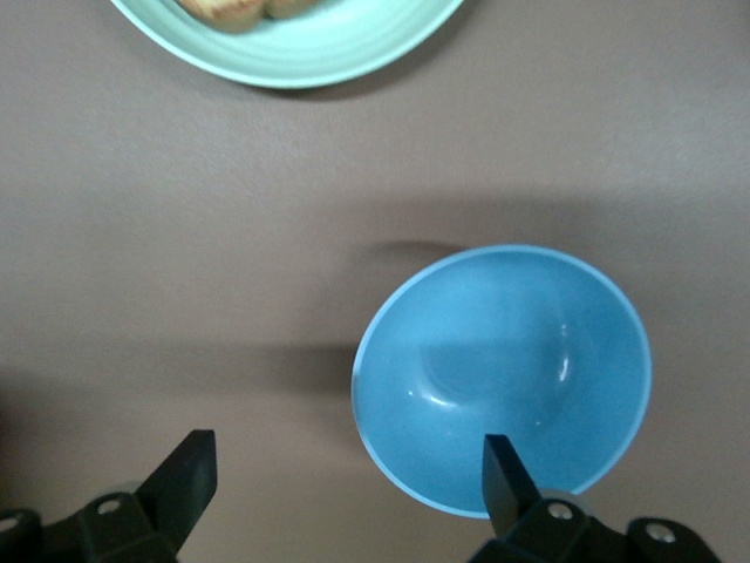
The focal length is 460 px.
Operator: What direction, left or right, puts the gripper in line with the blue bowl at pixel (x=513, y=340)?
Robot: right
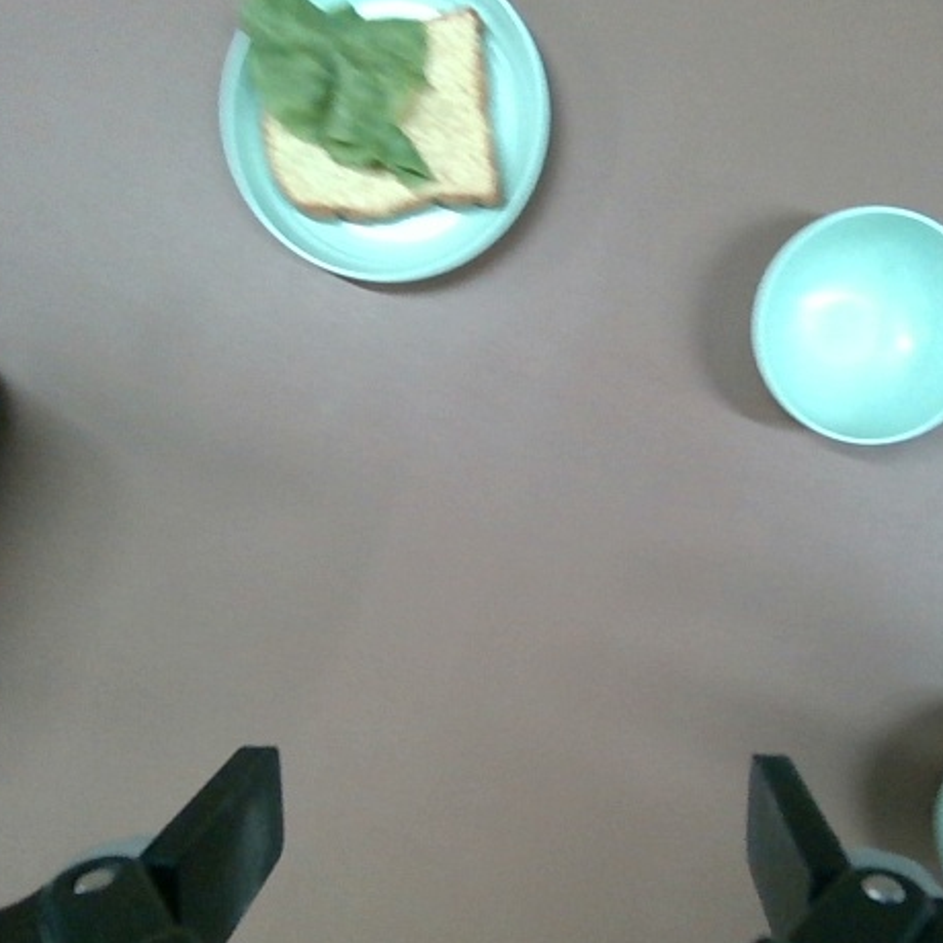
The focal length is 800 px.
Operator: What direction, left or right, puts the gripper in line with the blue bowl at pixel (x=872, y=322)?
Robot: right
